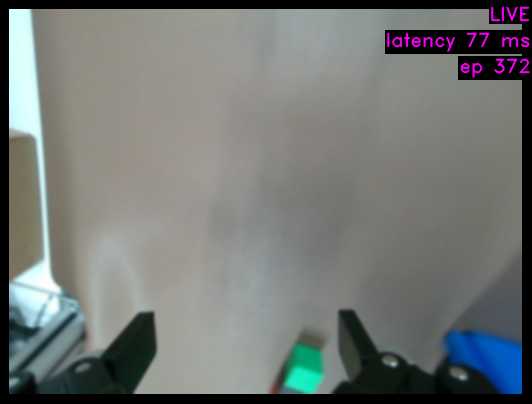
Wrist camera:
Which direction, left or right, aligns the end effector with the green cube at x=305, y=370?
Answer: Right
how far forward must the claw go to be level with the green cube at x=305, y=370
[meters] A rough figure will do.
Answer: Roughly 0.18 m
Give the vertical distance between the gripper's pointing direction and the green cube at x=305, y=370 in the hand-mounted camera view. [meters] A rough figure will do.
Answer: Down by 0.16 m
